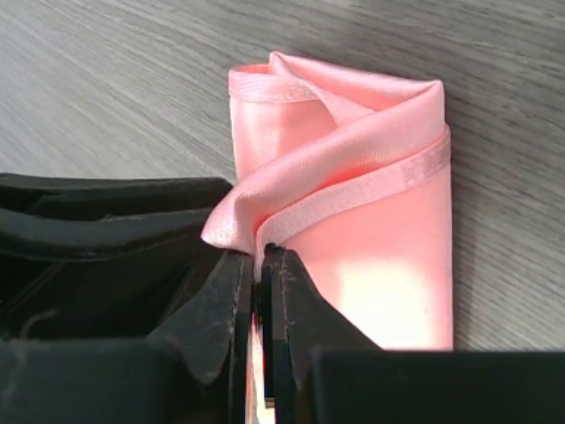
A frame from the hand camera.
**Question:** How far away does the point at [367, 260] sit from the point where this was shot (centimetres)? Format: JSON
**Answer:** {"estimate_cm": 16.1}

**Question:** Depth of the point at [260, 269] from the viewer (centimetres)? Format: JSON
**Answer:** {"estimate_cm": 13.8}

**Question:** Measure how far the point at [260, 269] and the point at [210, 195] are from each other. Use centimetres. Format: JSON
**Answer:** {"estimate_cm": 6.1}

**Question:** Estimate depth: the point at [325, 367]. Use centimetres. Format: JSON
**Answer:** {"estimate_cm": 3.9}

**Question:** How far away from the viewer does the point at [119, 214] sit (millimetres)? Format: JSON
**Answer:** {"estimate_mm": 172}

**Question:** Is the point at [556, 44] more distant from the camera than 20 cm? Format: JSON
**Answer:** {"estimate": false}

